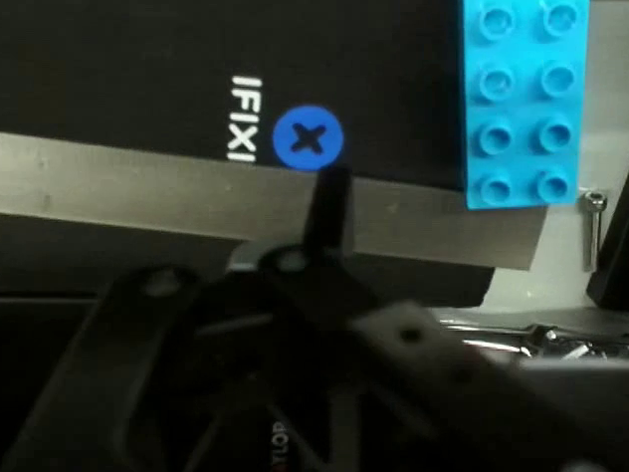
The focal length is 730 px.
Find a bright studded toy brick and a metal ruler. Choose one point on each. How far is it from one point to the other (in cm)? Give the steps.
Bright studded toy brick: at (526, 89), depth ~ 19.7 cm
Metal ruler: at (160, 193), depth ~ 20.5 cm
Gap across the image ~ 10.6 cm
Depth gap = 20.5 - 19.7 = 0.8 cm
Straight-line distance = sqrt(gap across the image**2 + depth gap**2) = sqrt(10.6**2 + 0.8**2) = 10.6 cm
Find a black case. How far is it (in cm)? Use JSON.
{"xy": [111, 14], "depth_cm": 19.1}
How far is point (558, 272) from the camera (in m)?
0.282
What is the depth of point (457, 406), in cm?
7.8
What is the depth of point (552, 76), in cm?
19.6
